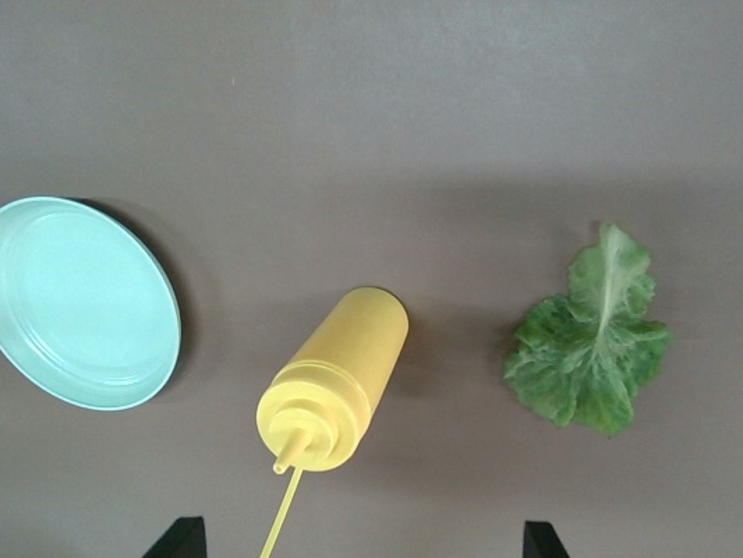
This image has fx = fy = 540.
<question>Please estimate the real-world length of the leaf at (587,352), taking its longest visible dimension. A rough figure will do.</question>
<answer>0.15 m.</answer>
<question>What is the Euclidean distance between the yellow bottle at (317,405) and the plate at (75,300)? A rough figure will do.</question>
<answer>0.33 m.</answer>
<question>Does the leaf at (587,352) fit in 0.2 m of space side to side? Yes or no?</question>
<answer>Yes.</answer>
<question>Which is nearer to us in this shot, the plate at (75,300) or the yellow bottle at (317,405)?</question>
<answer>The yellow bottle.</answer>
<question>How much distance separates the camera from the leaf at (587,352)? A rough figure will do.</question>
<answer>0.42 m.</answer>
